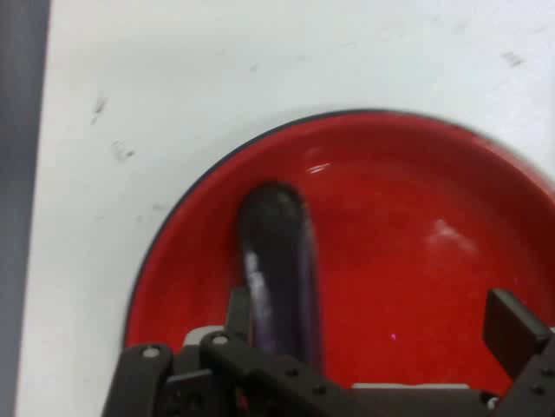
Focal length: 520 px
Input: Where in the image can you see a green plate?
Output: Not in the image
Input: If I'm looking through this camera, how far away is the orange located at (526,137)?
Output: Not in the image
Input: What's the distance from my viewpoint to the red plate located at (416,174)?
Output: 292 mm
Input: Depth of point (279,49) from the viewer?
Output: 332 mm
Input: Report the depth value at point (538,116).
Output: 299 mm
